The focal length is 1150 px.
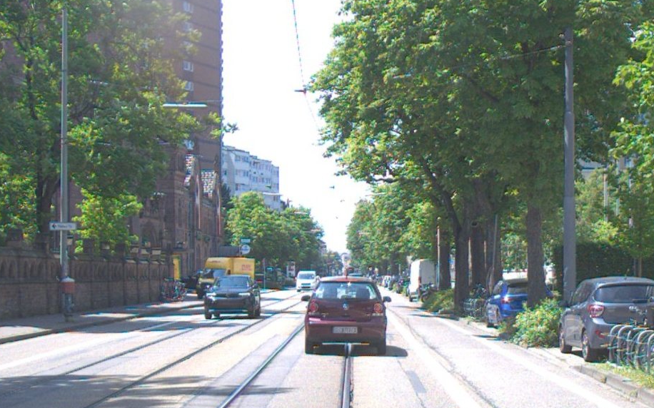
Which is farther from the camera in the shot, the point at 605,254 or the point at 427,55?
the point at 605,254

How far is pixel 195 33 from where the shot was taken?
2065 inches

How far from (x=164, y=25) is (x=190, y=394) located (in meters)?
39.3

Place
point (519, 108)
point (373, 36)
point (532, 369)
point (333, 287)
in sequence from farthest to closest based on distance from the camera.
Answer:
1. point (373, 36)
2. point (519, 108)
3. point (333, 287)
4. point (532, 369)

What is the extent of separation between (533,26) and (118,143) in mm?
26002

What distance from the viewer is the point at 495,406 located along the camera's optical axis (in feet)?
44.5

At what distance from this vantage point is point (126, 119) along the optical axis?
163 ft

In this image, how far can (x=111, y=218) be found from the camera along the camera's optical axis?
6093 centimetres

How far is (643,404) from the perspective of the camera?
14.0 meters

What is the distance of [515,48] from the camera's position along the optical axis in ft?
98.7

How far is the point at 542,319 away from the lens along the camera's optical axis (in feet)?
85.6

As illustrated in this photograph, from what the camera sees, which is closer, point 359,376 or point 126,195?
point 359,376

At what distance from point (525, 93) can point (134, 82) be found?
1210 inches

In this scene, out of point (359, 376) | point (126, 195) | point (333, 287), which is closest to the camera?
point (359, 376)

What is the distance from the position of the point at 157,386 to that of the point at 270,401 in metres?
2.57

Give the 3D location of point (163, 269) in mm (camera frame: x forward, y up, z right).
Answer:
(68948, -3742, -9663)

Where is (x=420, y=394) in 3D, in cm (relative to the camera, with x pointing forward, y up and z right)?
(1476, -235, 121)

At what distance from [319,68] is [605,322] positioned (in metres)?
28.5

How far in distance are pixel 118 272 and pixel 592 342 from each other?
1484 inches

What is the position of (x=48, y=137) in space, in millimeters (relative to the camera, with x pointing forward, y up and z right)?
(49863, 2670, -11761)

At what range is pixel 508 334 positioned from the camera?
28587 millimetres

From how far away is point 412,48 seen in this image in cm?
2968

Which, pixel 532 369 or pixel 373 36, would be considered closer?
pixel 532 369
